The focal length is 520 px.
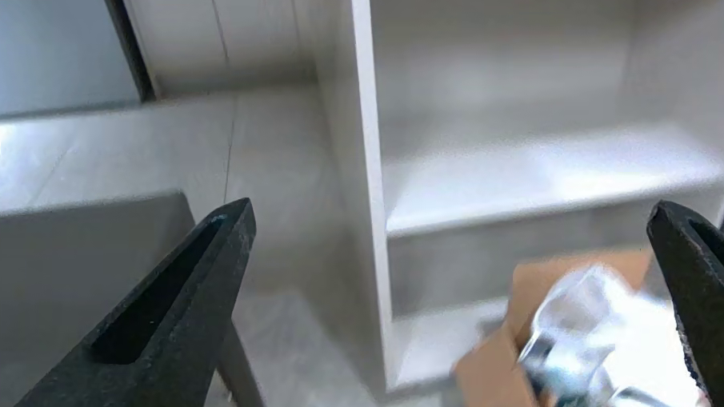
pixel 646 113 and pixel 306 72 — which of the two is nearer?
pixel 646 113

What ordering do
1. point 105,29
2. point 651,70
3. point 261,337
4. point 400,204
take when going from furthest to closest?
1. point 105,29
2. point 261,337
3. point 651,70
4. point 400,204

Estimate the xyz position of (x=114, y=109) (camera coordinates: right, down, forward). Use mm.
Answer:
(-1012, -385, 2273)

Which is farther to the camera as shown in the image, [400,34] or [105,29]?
[105,29]

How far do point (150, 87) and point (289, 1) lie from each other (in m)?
0.702

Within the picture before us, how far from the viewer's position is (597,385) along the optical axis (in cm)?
72.1

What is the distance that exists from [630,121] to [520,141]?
228 millimetres

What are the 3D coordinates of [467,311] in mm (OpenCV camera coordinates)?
(214, 216, 1008)

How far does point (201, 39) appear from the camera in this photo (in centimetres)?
228.2

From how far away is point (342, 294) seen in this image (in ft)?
4.117

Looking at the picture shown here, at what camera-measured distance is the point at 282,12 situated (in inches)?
88.97

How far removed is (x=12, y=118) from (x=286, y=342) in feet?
5.890

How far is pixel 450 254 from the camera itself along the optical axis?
117.1 cm

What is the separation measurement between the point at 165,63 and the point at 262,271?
4.460ft

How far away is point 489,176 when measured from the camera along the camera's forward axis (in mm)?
787

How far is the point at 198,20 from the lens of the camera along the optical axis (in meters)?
2.240

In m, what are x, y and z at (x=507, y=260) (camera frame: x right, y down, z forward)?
(0.331, 0.128, 1.133)

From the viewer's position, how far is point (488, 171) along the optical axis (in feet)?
2.613

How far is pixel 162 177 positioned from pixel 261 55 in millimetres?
807

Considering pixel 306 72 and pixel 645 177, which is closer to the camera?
pixel 645 177

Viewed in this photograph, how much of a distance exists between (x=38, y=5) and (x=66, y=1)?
0.098 m

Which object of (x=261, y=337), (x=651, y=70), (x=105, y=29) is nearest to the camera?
(x=651, y=70)

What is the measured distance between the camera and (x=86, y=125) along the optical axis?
217.6cm
